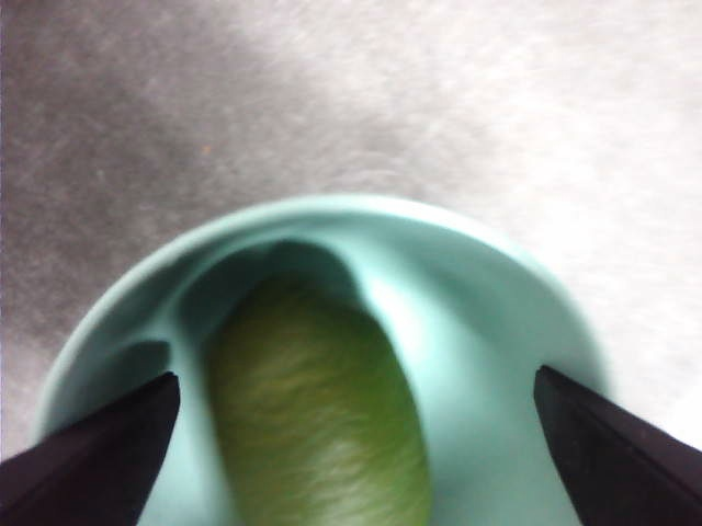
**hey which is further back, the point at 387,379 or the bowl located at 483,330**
The bowl located at 483,330

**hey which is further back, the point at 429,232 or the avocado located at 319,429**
The point at 429,232

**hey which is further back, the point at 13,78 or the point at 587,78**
The point at 587,78

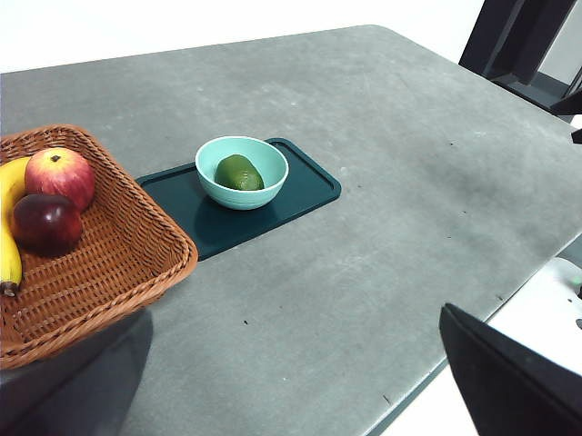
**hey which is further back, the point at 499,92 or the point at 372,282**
The point at 499,92

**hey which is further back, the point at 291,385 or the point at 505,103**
The point at 505,103

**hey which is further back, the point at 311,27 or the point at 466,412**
The point at 311,27

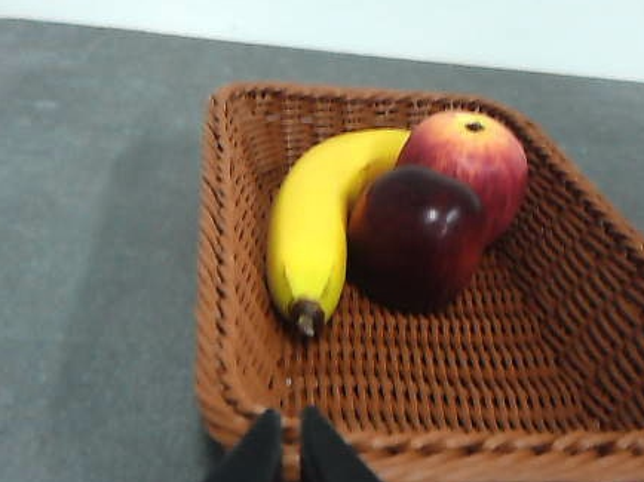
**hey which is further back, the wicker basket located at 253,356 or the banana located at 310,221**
The banana

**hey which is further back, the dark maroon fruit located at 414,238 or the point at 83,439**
The dark maroon fruit located at 414,238

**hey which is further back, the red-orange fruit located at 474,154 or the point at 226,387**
The red-orange fruit located at 474,154

